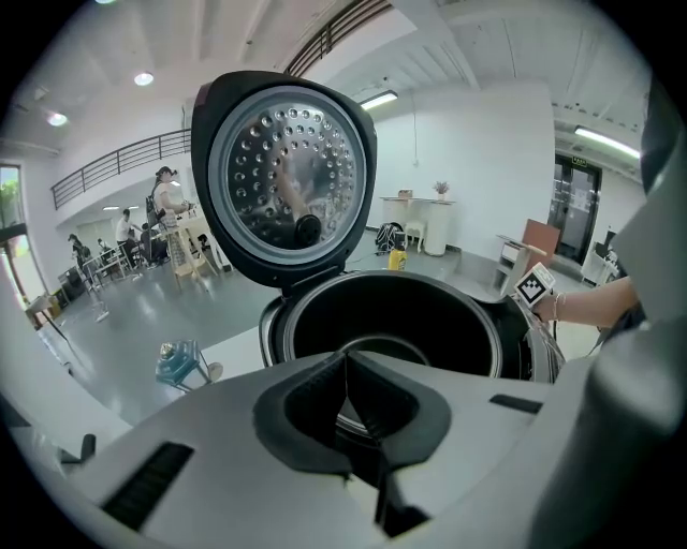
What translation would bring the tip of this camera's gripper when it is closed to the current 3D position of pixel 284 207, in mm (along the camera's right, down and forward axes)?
(-83, -136, 81)

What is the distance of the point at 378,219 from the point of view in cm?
309.7

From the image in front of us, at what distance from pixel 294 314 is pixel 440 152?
277.9 centimetres

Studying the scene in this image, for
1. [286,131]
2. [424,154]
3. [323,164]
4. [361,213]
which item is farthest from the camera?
[424,154]

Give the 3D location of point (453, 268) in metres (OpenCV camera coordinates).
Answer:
(1.347, -0.046, 1.769)

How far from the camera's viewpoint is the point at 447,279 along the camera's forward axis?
164.3 centimetres

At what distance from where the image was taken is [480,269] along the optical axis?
1.759m

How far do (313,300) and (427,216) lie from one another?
2386mm

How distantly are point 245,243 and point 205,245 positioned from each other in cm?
249.8

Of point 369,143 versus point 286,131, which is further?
point 369,143

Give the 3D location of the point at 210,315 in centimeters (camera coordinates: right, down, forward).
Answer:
(-120.5, 39.5, 120.0)

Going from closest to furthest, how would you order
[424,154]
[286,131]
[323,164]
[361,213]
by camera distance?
[286,131]
[323,164]
[361,213]
[424,154]

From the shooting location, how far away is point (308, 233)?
230 mm

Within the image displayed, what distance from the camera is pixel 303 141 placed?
0.164m

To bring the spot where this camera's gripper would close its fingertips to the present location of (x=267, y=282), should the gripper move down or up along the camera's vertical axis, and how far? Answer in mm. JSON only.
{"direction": "up", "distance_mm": 40}

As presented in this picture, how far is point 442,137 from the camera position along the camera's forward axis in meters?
1.667

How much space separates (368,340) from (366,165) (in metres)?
0.308

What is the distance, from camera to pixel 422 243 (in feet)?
7.840

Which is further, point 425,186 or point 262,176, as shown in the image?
point 425,186

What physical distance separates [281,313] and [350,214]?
0.196 metres

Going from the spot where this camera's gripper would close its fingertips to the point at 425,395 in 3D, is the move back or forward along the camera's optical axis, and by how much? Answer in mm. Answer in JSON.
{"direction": "back", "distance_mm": 58}

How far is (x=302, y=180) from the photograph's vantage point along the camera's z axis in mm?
192

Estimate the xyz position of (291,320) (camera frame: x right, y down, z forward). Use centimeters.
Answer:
(-6.2, 5.7, 18.3)

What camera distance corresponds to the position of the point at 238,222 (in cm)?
15.3

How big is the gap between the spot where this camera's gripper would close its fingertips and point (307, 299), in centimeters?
12.1

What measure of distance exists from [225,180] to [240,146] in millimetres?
39
